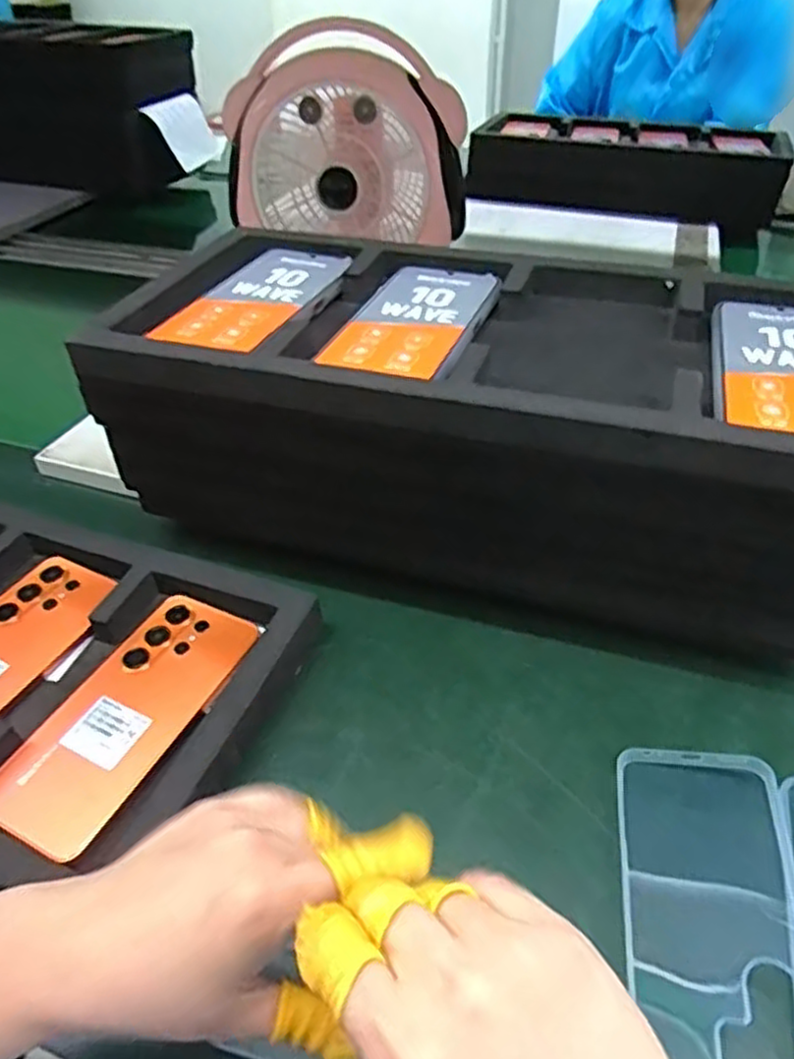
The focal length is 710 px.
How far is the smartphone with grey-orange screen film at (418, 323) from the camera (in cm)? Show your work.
Endpoints: (314, 362), (499, 280)
Real span ≈ 13.4 cm
Apparent span = √((499 − 314)² + (362 − 280)²) = 202 px
Depth = focal length × real span / apparent span = 710 × 13.4 / 202 = 47.1 cm
